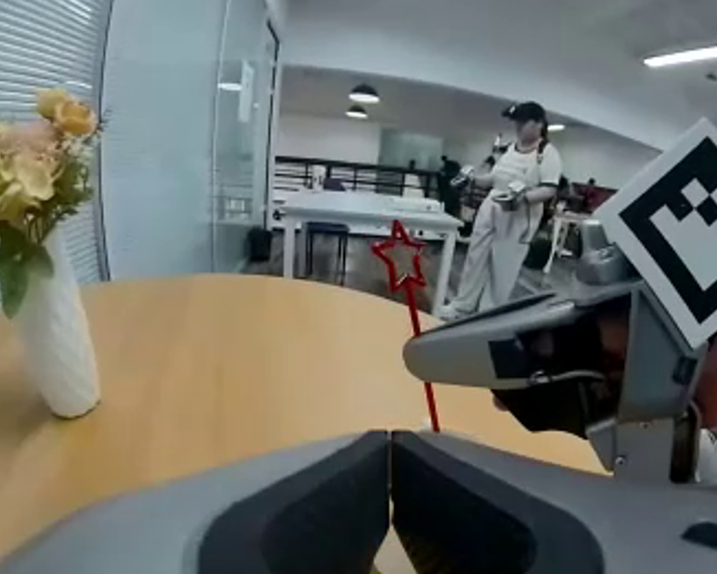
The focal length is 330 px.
Give the 3D distance separating the spot at x=368, y=95 and the spot at x=564, y=95. Measure in metres. A rough figure will do. Reply in plain English. -> ~2.8m
Give the 3D distance separating the spot at x=566, y=93 and the spot at x=225, y=102. Measure in metres. A rough figure will do. Reply in plain English. -> ~4.3m
Give the 3D distance separating the spot at x=166, y=350 and the spot at x=654, y=399. Measure in metres. A rough figure will do. Reply in plain English. -> ~0.5m
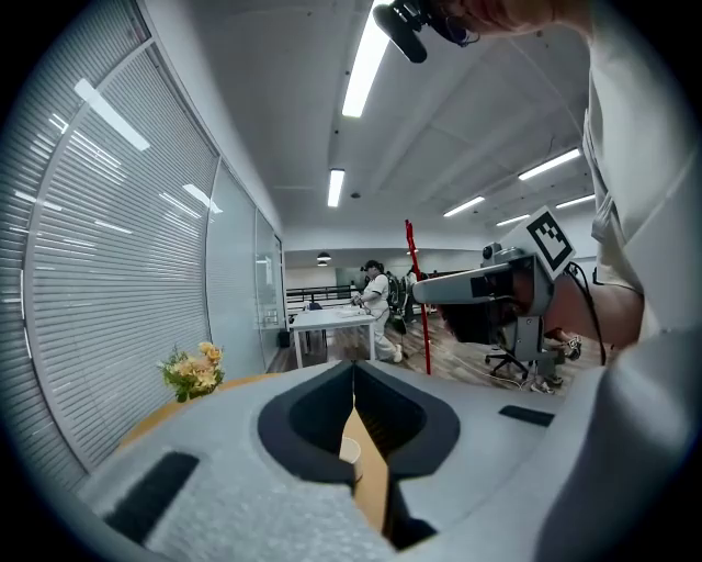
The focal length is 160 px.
Give the 3D distance separating the spot at x=331, y=149 and the spot at x=261, y=158. Measure in metres. A rough figure will do. Reply in plain English. -> ~1.2m
Give the 3D distance separating the spot at x=496, y=217 and the spot at x=244, y=148. Measure in metres. A rough figure will do. Reply in plain English. -> ~7.7m
Give the 3D distance separating the spot at x=279, y=287 and the spot at x=285, y=239. Measure in metres. A rough figure will do. Reply in plain English. -> ~1.4m
